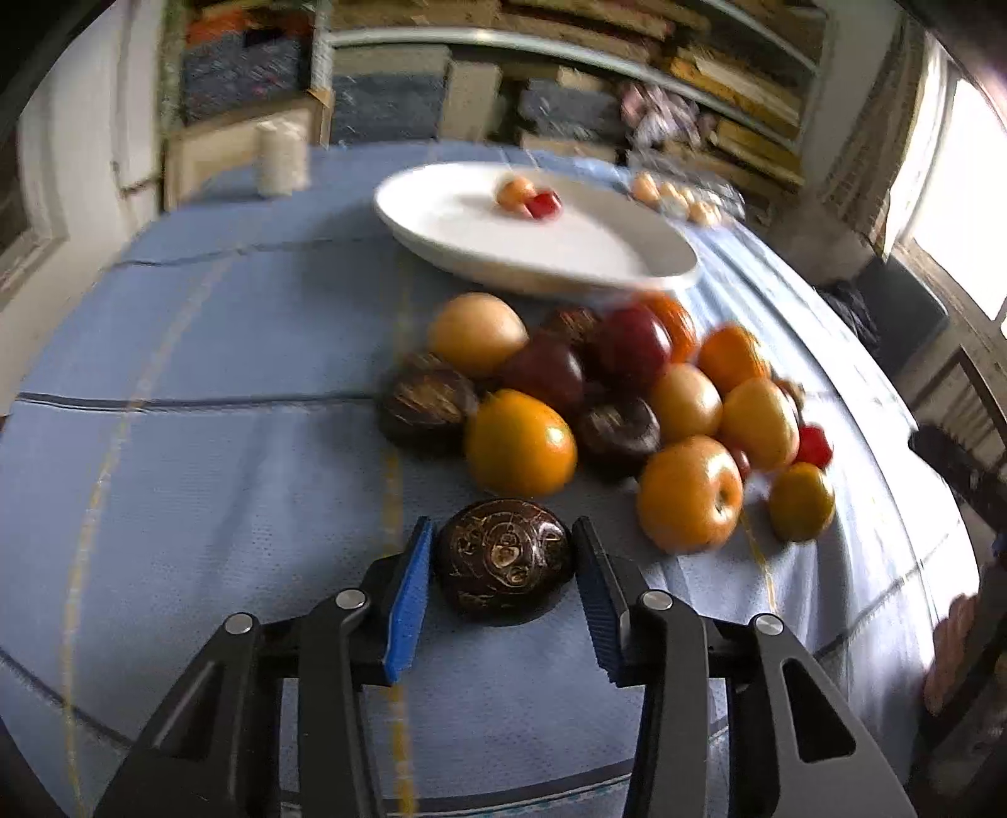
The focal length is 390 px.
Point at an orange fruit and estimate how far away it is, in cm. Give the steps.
Pixel: (519, 447)
Edges: (464, 442), (574, 442)
Apparent size = 574 - 464 = 110 px
True size ~ 3.8 cm
Distance from the camera = focal length * true size / apparent size = 390 * 3.8 / 110 = 13.5 cm
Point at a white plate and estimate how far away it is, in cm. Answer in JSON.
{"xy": [606, 242], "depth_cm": 30.7}
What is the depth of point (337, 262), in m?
0.23
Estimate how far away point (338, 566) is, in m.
0.12
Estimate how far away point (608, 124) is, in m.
1.02
